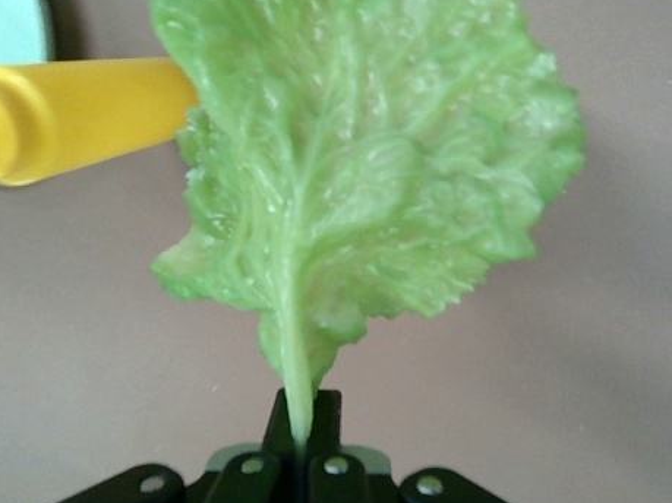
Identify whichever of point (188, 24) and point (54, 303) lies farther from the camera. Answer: Point (54, 303)
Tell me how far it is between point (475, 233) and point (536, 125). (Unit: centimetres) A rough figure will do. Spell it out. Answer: Three centimetres
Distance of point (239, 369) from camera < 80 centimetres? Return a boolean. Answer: True
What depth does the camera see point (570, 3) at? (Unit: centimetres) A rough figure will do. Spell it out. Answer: Twenty-seven centimetres
